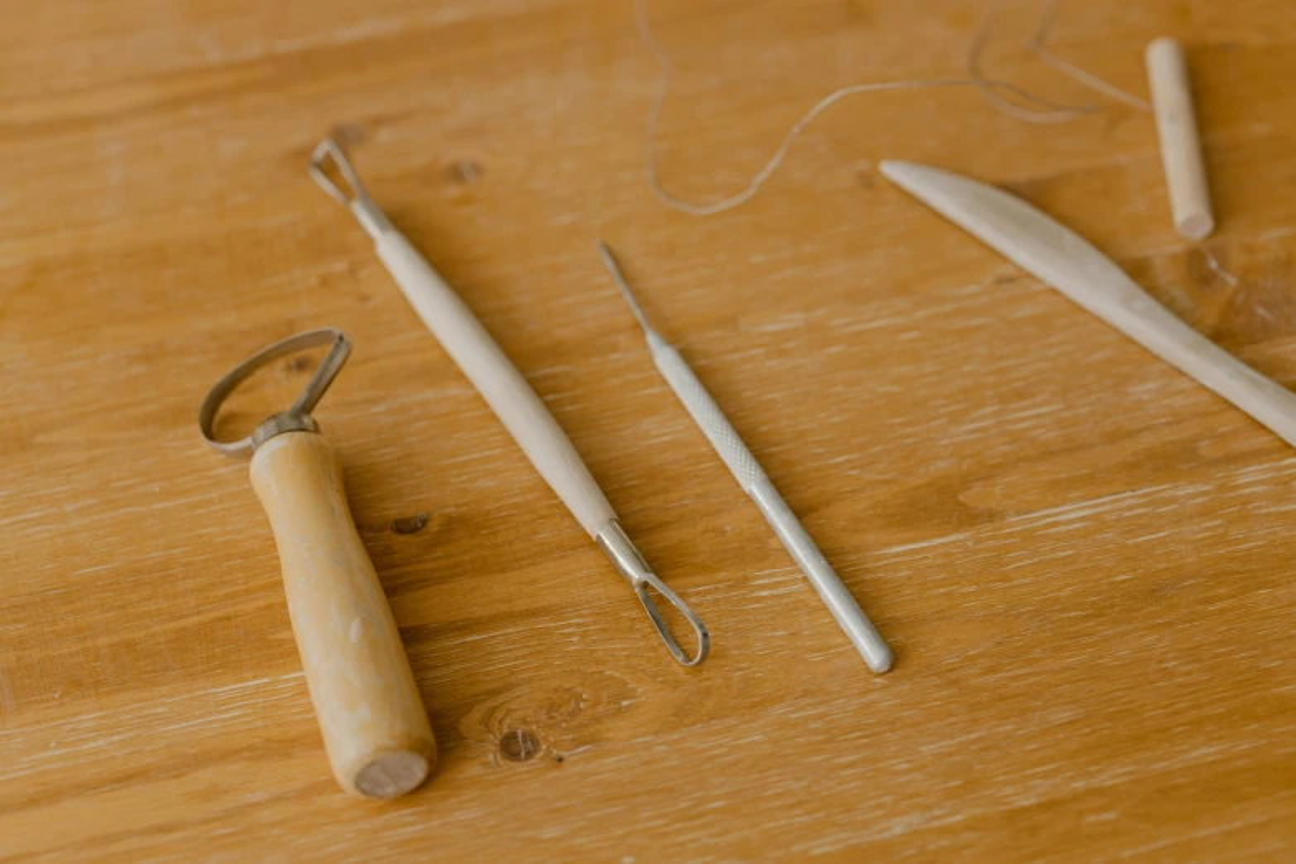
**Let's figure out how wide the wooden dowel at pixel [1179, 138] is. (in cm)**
Roughly 1.2 centimetres.

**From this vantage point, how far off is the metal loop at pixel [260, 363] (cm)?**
Roughly 49.0 centimetres.

